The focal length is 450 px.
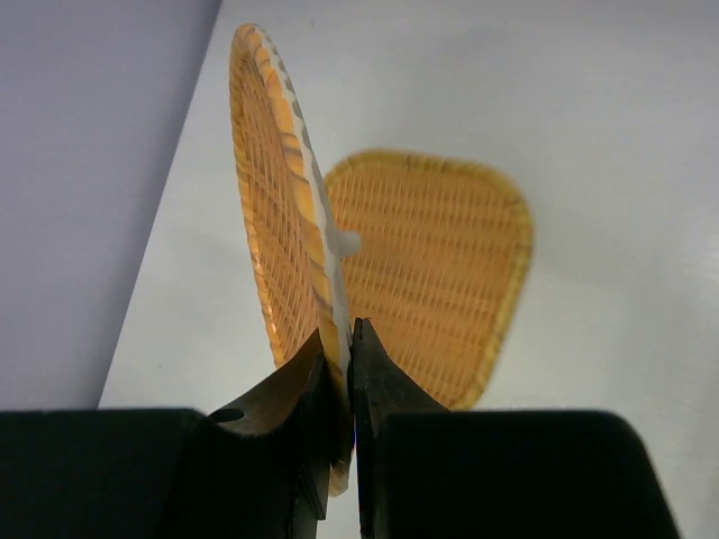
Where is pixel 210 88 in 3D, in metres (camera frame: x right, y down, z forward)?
(-0.192, -0.234, 0.559)

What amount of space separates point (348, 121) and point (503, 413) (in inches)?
16.21

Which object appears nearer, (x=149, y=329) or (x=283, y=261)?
(x=283, y=261)

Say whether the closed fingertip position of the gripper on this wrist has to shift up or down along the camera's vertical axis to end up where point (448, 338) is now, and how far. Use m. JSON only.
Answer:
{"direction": "down", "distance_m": 0.024}

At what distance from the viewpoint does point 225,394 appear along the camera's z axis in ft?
1.490

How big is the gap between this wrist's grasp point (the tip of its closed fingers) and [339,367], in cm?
4.6

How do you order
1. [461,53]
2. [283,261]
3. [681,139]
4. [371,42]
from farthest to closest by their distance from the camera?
[371,42]
[461,53]
[681,139]
[283,261]

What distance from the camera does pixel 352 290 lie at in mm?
349

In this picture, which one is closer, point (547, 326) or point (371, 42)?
point (547, 326)

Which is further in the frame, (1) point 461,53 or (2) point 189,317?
(2) point 189,317

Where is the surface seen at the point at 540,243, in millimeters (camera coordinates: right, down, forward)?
(122, -20, 300)

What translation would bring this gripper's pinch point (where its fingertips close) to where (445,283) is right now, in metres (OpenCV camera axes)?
(0.062, -0.012, 0.154)

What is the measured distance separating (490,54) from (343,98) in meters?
0.143

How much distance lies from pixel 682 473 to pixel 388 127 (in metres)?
0.318

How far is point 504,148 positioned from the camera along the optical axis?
1.068ft

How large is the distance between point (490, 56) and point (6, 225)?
0.526m

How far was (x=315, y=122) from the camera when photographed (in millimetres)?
440

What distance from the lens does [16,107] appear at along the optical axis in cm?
46.1

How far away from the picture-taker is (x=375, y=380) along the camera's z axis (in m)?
0.091

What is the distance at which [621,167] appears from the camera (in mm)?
280

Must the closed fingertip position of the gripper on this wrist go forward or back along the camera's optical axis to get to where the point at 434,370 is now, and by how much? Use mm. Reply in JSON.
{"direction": "forward", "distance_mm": 146}

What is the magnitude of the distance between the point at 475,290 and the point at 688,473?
0.151m

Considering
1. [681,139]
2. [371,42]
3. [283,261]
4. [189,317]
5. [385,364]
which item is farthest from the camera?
[189,317]

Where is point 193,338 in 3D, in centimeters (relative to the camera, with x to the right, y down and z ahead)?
(-18.9, 7.4, 49.8)

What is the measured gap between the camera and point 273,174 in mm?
199

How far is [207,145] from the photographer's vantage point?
0.543 metres

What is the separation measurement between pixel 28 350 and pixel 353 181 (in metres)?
0.469
